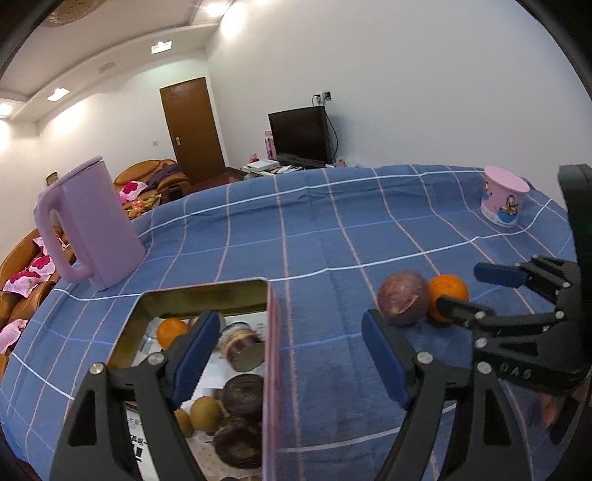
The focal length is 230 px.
- farther from viewpoint the passion fruit seen at (403, 303) vs pixel (320, 146): Pixel (320, 146).
- farther from viewpoint pixel (127, 98) vs pixel (259, 78): Pixel (127, 98).
- farther from viewpoint pixel (209, 252) vs pixel (321, 256): Pixel (209, 252).
- farther from viewpoint pixel (115, 205) vs pixel (166, 84): Pixel (166, 84).
- pixel (209, 252)–the passion fruit seen at (403, 303) distance: 0.280 m.
